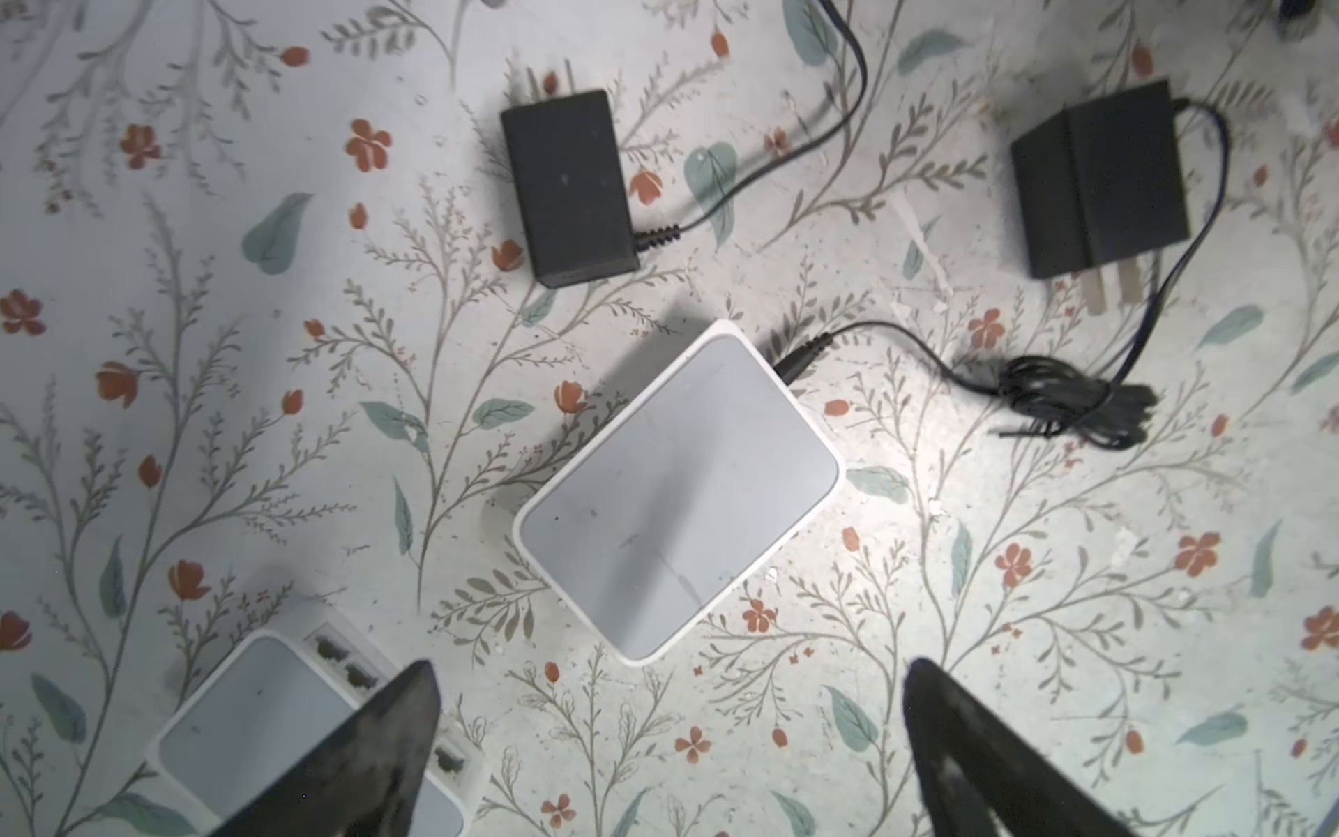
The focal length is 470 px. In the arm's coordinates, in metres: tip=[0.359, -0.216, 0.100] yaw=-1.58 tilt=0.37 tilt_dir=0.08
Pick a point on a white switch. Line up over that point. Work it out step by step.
White switch: pixel (680, 494)
Spot straight below the gripper: (671, 555)
Error right in the image ≈ 0.004 m
Error up in the image ≈ 0.020 m
Image right, in the arm's axes = (cos(yaw), sin(yaw)) = (cos(-1.58), sin(-1.58)) = (-0.009, -1.000)
Image up, in the arm's axes = (-sin(yaw), cos(yaw)) = (1.000, -0.009)
Move = error right × image right + error up × image up = 0.004 × (-0.009, -1.000) + 0.020 × (1.000, -0.009) = (0.020, -0.004) m
Goal = tip + move = (0.359, -0.216) + (0.020, -0.004) = (0.379, -0.220) m
Distance to move = √(0.020² + (-0.004)²) = 0.02040 m
Lined up before the move (within 0.02 m)? 0.02040 ≥ 0.02, so no
